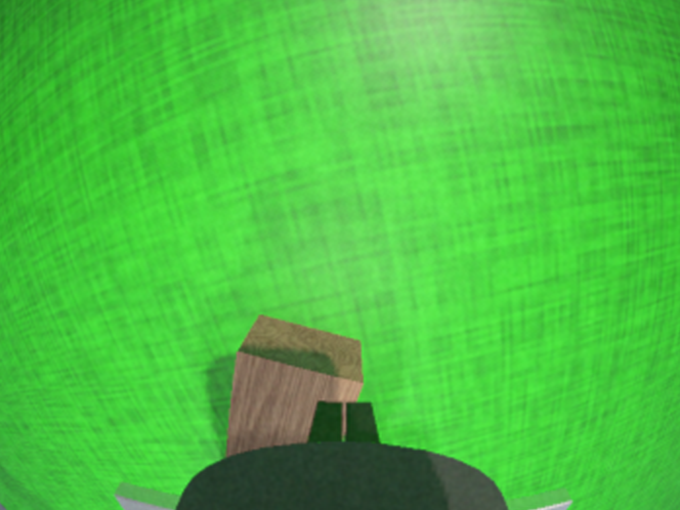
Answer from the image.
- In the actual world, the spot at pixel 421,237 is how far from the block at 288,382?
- Close to 9 centimeters.
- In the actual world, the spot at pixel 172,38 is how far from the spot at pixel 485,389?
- Close to 25 centimeters.
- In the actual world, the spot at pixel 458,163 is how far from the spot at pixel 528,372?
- Close to 12 centimeters.
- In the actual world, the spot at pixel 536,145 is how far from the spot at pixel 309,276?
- Close to 13 centimeters.
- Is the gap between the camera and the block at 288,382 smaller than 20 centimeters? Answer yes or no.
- Yes.
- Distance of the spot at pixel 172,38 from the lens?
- It's about 13 centimeters away.
